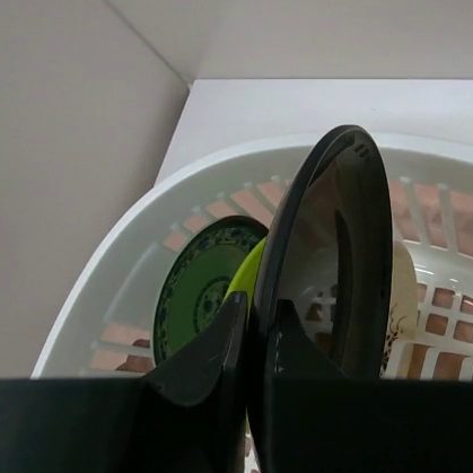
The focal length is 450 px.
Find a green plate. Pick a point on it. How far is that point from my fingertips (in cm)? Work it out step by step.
Where the fingertips would meet: pixel (262, 305), depth ≈ 14.9 cm
Green plate: pixel (204, 269), depth ≈ 33.3 cm
Forward = object depth - fingertip depth = 33.3 - 14.9 = 18.4 cm
Right of the fingertips ≈ -5.1 cm
Down from the fingertips ≈ -0.7 cm
Total distance = √(forward² + right² + down²) = √(18.4² + (-5.1)² + (-0.7)²) = 19.1 cm
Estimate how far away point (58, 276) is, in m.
0.48
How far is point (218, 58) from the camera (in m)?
0.51
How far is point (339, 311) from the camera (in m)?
0.19
